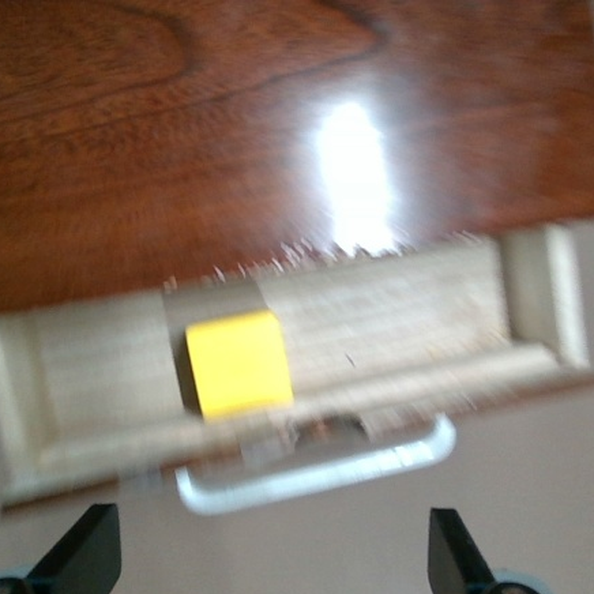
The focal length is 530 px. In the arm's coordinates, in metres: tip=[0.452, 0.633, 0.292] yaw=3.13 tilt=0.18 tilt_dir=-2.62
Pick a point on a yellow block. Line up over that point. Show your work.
Yellow block: pixel (236, 353)
Going straight down, the gripper lands at: (261, 449)
Offset right in the picture ≈ -0.009 m
Offset up in the picture ≈ 0.042 m
Picture right, in the arm's axes = (cos(yaw), sin(yaw)) = (cos(3.13), sin(3.13)) = (-1.000, 0.012)
Picture up, in the arm's axes = (-sin(yaw), cos(yaw)) = (-0.012, -1.000)
Move = offset right * picture right + offset up * picture up = -0.009 * (-1.000, 0.012) + 0.042 * (-0.012, -1.000) = (0.008, -0.042) m
Target = tip + move = (0.452, 0.633) + (0.008, -0.042) = (0.460, 0.591) m
Distance to move = sqrt(0.008^2 + (-0.042)^2) = 0.043 m
Lined up before moving (within 0.02 m)? 0.043 >= 0.02, so no
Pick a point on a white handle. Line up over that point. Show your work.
White handle: pixel (209, 496)
Going straight down, the gripper lands at: (261, 449)
Offset right in the picture ≈ -0.027 m
Offset up in the picture ≈ -0.039 m
Picture right, in the arm's axes = (cos(yaw), sin(yaw)) = (cos(3.13), sin(3.13)) = (-1.000, 0.012)
Picture up, in the arm's axes = (-sin(yaw), cos(yaw)) = (-0.012, -1.000)
Move = offset right * picture right + offset up * picture up = -0.027 * (-1.000, 0.012) + (-0.039) * (-0.012, -1.000) = (0.027, 0.039) m
Target = tip + move = (0.452, 0.633) + (0.027, 0.039) = (0.479, 0.672) m
Distance to move = sqrt(0.027^2 + 0.039^2) = 0.047 m
Lined up before moving (within 0.02 m)? 0.047 >= 0.02, so no
